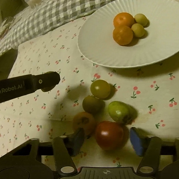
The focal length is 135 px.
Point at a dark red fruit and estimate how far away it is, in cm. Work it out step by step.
Pixel: (109, 134)
Edge pixels: (94, 137), (124, 132)
Span in pixels = √((124 - 94)² + (137 - 132)²) = 30 px
Real span ≈ 3.7 cm
Depth = focal length · real span / span in pixels = 135 · 3.7 / 30 = 16.6 cm
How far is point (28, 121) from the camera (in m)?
0.263
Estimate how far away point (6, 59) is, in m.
0.561
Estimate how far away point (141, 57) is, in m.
0.186
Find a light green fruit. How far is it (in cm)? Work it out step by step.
Pixel: (119, 112)
Edge pixels: (107, 109), (131, 115)
Span in pixels = √((131 - 107)² + (115 - 109)²) = 25 px
Real span ≈ 3.2 cm
Depth = focal length · real span / span in pixels = 135 · 3.2 / 25 = 17.3 cm
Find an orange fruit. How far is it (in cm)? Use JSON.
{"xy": [83, 122], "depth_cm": 17.9}
